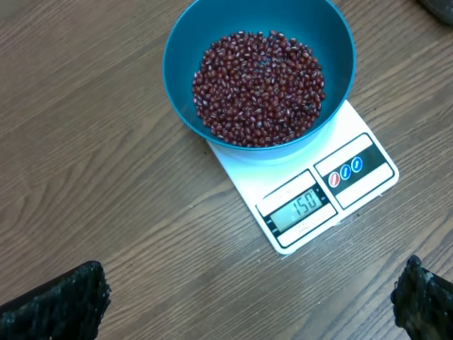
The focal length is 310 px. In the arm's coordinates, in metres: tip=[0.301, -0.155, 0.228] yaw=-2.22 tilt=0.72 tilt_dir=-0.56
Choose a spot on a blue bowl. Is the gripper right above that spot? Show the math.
Blue bowl: pixel (309, 19)
Spot straight below the gripper: (271, 261)
Error right in the picture ≈ 0.039 m
Error up in the picture ≈ 0.229 m
Picture right, in the arm's axes = (cos(yaw), sin(yaw)) = (cos(-2.22), sin(-2.22)) = (-0.605, -0.797)
Picture up, in the arm's axes = (-sin(yaw), cos(yaw)) = (0.797, -0.605)
Move = error right * picture right + error up * picture up = 0.039 * (-0.605, -0.797) + 0.229 * (0.797, -0.605) = (0.159, -0.170) m
Goal = tip + move = (0.301, -0.155) + (0.159, -0.170) = (0.460, -0.325) m
Distance to move = sqrt(0.159^2 + (-0.170)^2) = 0.233 m
Lined up (within 0.02 m)? 0.233 >= 0.02, so no
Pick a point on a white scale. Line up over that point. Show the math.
White scale: pixel (305, 182)
Spot straight below the gripper: (271, 261)
Error right in the picture ≈ 0.036 m
Error up in the picture ≈ 0.080 m
Picture right, in the arm's axes = (cos(yaw), sin(yaw)) = (cos(-2.22), sin(-2.22)) = (-0.605, -0.797)
Picture up, in the arm's axes = (-sin(yaw), cos(yaw)) = (0.797, -0.605)
Move = error right * picture right + error up * picture up = 0.036 * (-0.605, -0.797) + 0.080 * (0.797, -0.605) = (0.042, -0.077) m
Goal = tip + move = (0.301, -0.155) + (0.042, -0.077) = (0.343, -0.232) m
Distance to move = sqrt(0.042^2 + (-0.077)^2) = 0.088 m
Lined up already (within 0.02 m)? 0.088 >= 0.02, so no
